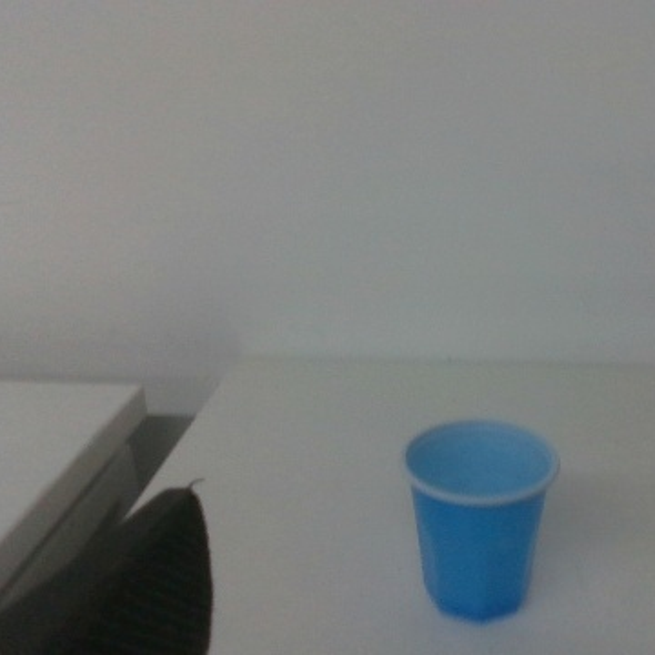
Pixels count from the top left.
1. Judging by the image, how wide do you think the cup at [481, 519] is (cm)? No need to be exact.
About 6 cm across.
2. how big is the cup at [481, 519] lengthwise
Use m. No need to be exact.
Probably 0.09 m.
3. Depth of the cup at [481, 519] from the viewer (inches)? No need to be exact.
The camera is 14 in from the cup at [481, 519].
